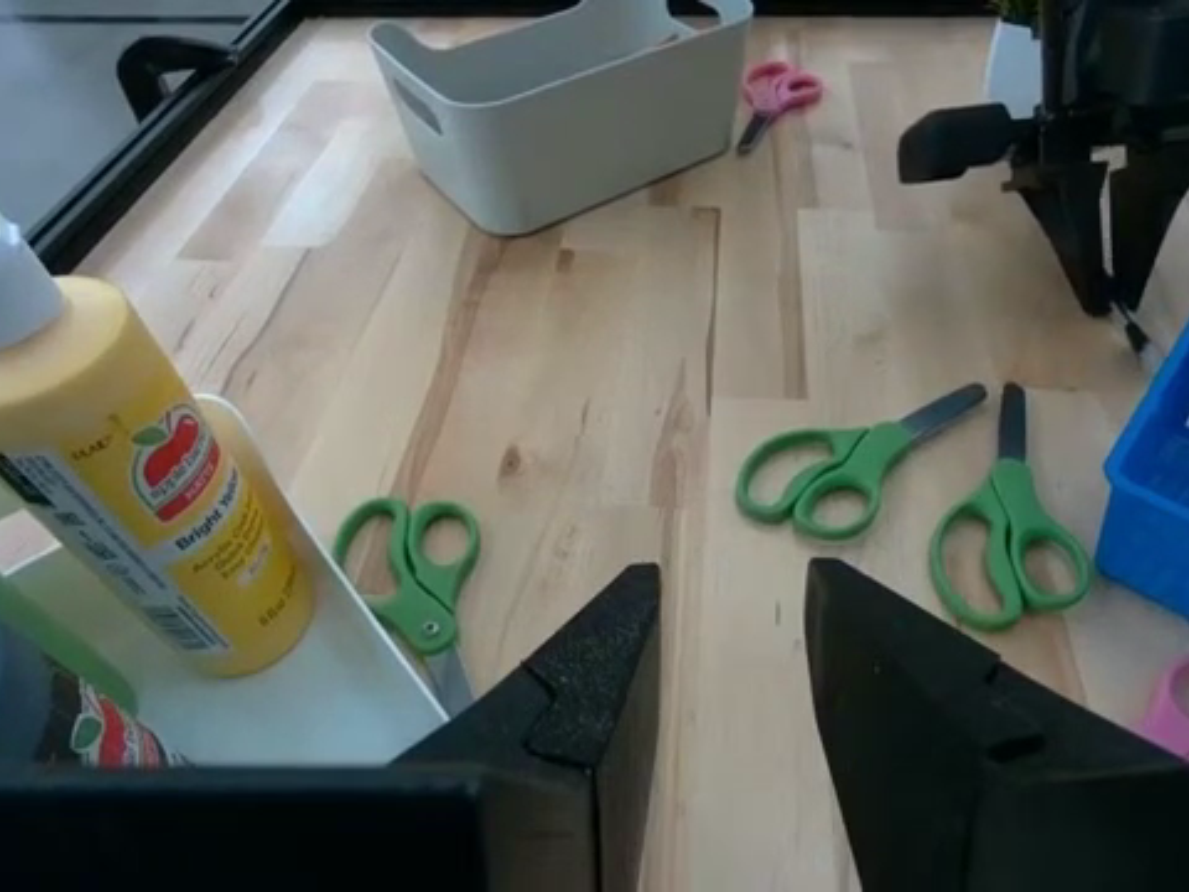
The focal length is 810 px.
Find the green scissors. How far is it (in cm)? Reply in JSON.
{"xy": [1004, 504], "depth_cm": 31.3}
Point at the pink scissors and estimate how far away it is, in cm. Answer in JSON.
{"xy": [783, 87], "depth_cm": 55.2}
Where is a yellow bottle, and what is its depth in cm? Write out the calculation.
Position in the image: (40, 375)
Opposite edges: (27, 504), (164, 357)
Span in the image = √((164 − 27)² + (504 − 357)²) = 201 px
True span ≈ 4.7 cm
Depth = focal length × true span ÷ span in the image = 810 × 4.7 ÷ 201 = 18.9 cm
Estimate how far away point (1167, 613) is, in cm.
28.6
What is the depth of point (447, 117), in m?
0.392
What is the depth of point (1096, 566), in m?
0.300
